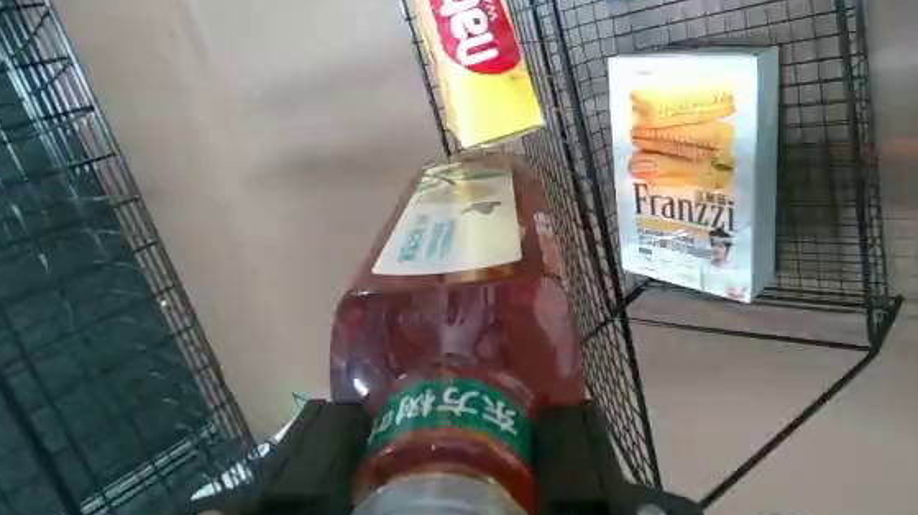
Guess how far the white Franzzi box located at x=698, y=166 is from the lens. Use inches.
15.5 inches
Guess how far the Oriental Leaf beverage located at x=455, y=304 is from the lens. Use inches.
5.9 inches
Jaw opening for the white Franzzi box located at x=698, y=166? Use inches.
4.0 inches
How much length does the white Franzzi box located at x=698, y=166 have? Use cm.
15.8 centimeters
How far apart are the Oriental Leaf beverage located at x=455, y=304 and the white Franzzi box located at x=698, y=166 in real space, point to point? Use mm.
286 millimeters
